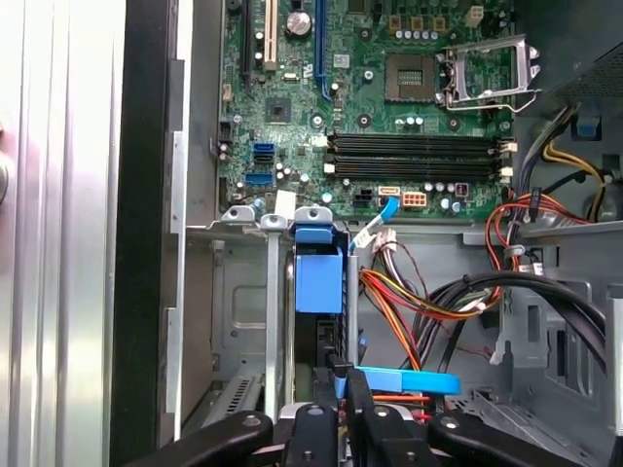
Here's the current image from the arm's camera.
<question>Tell me how far into the scene the blue block near column 319, row 278 sits, measured from the camera. Report lengths in cm.</question>
<answer>17.6 cm</answer>
<question>Which would the camera see as farther away: the surface at column 581, row 332 or the surface at column 513, row 38?</question>
<answer>the surface at column 513, row 38</answer>
<question>The surface at column 477, row 193 is how far from the surface at column 286, row 41? Report lengths in cm.</question>
<answer>20.7 cm</answer>
<question>I'd like the distance from the camera to the surface at column 370, row 73. Report lengths in cm.</question>
<answer>32.2 cm</answer>
